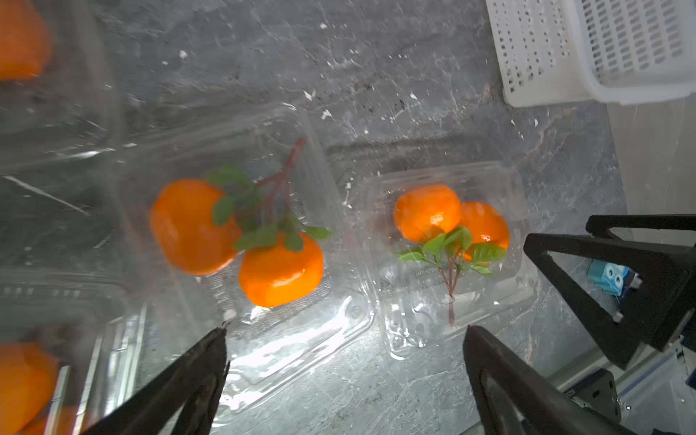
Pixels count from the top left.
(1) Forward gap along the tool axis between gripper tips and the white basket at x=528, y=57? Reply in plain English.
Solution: The remaining forward travel before the fingers are even with the white basket at x=528, y=57 is 0.262 m.
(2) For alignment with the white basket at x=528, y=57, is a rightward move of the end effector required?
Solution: yes
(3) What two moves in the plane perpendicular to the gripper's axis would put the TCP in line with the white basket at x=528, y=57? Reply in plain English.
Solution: In the gripper frame, pointing the fingers straight at the white basket at x=528, y=57 calls for a shift of 0.210 m to the right and 0.107 m up.
